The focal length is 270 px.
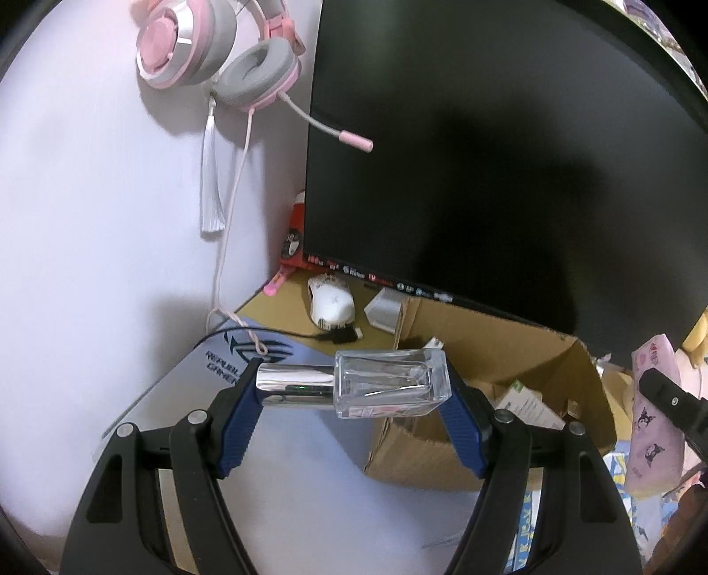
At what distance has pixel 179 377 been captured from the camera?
26.0cm

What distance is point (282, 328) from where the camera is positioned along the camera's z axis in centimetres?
35.9

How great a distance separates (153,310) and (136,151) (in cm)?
17.9

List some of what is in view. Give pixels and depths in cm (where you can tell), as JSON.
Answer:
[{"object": "grey gaming mat", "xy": [221, 376], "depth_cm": 27.5}, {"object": "large dark monitor", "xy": [509, 155], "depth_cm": 18.5}, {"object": "open brown cardboard box", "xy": [422, 460], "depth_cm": 15.0}, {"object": "pink-and-grey headset", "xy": [213, 49]}, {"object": "silver cap", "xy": [296, 385], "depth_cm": 9.7}, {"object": "white mouse", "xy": [332, 301], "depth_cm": 37.1}]

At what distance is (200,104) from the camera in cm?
21.7

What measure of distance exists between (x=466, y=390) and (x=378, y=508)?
0.181m

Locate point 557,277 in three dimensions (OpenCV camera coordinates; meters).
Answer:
(0.218, -0.014, 0.226)

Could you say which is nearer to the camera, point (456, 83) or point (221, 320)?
point (456, 83)

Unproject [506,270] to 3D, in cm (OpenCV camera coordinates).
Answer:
(16.1, -2.0, 24.8)

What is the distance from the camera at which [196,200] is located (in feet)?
0.903

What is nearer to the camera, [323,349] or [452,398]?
[452,398]

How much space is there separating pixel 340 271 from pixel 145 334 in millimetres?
250

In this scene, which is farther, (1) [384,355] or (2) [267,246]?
(2) [267,246]

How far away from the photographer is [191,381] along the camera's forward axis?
0.259m

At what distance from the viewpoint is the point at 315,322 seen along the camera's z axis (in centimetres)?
37.0

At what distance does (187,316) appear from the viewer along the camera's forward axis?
1.031ft

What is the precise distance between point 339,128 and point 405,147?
0.217 feet

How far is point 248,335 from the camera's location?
0.334m
